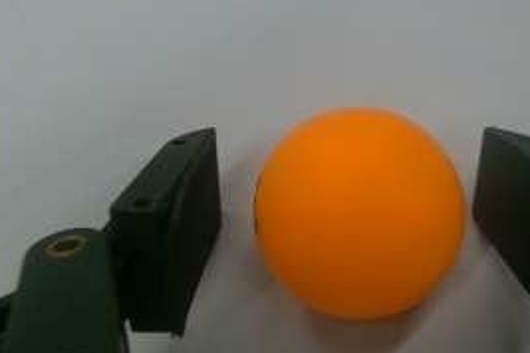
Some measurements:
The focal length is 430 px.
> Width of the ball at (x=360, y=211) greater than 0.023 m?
yes
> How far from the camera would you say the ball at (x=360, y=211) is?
7.0 cm
